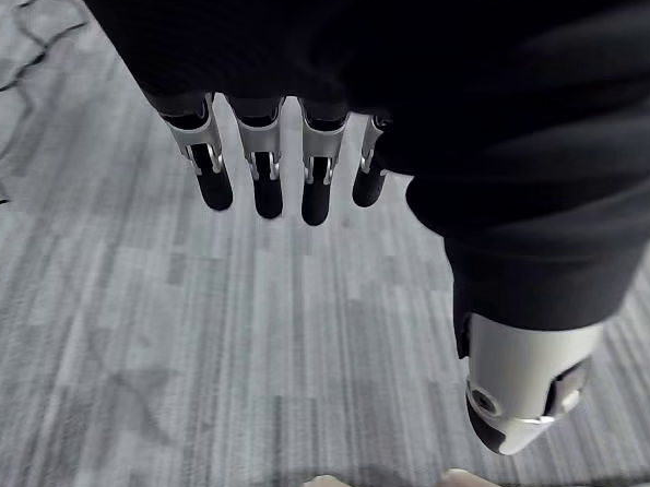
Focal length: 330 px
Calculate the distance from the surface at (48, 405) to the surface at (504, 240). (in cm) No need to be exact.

approximately 64 cm

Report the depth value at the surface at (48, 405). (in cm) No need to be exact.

approximately 47 cm

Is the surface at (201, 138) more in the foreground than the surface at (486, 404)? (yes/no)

no

